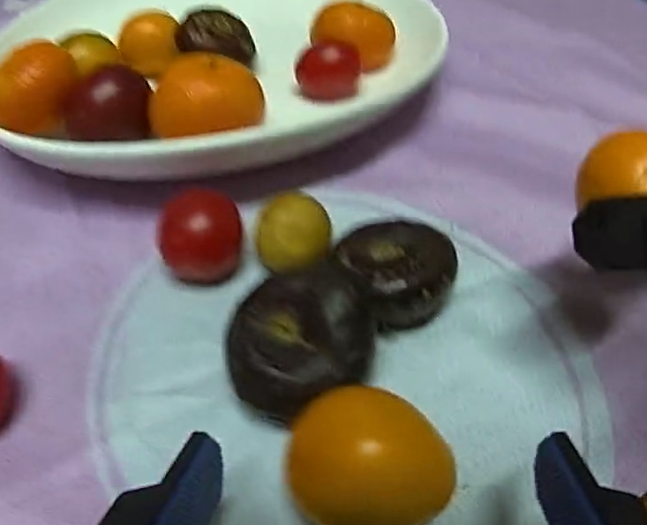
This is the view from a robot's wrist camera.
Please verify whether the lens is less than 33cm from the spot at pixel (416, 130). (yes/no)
Yes
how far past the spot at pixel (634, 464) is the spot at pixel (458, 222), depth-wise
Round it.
7cm
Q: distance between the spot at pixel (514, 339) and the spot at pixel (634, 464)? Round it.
6cm
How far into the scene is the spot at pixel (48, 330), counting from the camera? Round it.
17cm
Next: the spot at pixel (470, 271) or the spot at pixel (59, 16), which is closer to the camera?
The spot at pixel (470, 271)
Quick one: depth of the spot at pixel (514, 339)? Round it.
17cm
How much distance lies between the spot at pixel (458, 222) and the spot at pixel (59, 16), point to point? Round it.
28cm
